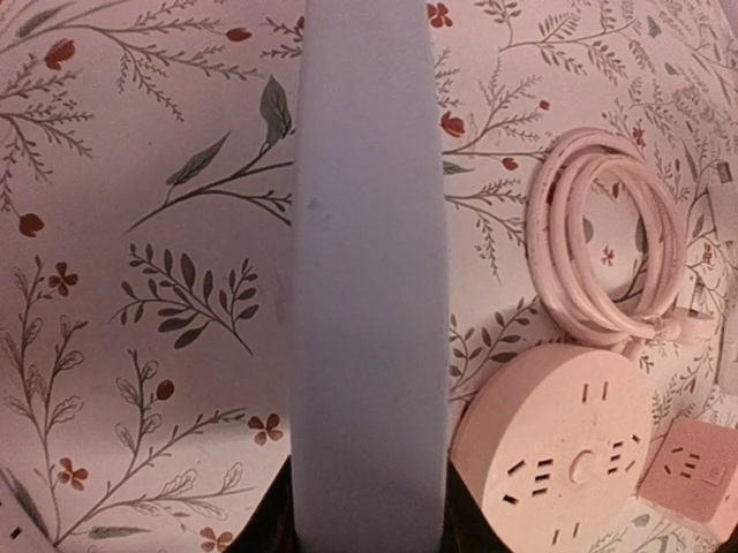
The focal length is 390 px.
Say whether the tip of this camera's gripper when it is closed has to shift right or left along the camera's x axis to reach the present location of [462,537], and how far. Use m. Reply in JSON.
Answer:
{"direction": "right", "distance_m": 0.017}

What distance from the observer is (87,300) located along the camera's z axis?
116 millimetres

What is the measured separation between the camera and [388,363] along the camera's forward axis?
61 mm

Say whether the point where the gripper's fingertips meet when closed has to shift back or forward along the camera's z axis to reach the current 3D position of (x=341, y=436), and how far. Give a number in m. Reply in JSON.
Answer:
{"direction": "back", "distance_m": 0.034}

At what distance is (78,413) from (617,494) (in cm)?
23.2

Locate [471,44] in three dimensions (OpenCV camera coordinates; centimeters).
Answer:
(5.0, -10.8, 16.2)

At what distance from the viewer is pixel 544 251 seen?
0.161m

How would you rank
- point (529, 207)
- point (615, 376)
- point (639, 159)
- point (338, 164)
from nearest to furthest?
point (338, 164) → point (615, 376) → point (529, 207) → point (639, 159)

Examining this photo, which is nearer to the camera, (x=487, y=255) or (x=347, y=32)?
(x=347, y=32)

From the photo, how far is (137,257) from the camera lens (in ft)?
0.400

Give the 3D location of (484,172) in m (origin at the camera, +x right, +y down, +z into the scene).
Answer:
(0.050, -0.042, 0.158)

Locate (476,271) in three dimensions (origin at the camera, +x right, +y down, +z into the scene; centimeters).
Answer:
(4.5, 0.0, 15.5)

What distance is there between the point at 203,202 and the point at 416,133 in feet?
0.302

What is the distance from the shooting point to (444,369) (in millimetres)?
60

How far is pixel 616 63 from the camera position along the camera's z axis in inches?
7.56

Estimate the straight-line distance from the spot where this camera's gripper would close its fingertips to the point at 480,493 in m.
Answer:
0.056

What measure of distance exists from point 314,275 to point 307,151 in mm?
21

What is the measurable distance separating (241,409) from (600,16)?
0.306m

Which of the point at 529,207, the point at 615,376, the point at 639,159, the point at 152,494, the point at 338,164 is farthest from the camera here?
the point at 639,159

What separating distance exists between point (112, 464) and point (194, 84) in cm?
14.8

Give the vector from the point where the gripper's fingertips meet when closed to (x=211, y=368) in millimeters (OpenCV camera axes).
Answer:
(-54, -18, 33)

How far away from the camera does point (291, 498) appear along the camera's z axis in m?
0.070

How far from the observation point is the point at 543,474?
0.126 metres

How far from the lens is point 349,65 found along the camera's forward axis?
66 mm

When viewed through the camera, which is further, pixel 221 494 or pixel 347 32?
pixel 221 494

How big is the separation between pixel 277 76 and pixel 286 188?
0.046m

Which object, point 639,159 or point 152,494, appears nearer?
point 152,494
